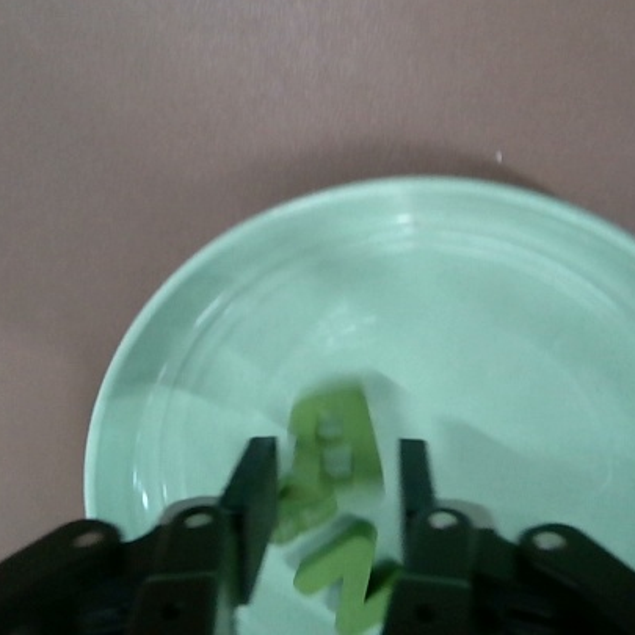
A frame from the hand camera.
Work out how much the end effector should move sideways and vertically to point at the green plate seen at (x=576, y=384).
1: right: 7 centimetres, down: 3 centimetres 2: left: 7 centimetres, down: 3 centimetres 3: right: 7 centimetres, up: 3 centimetres 4: left: 7 centimetres, up: 3 centimetres
3
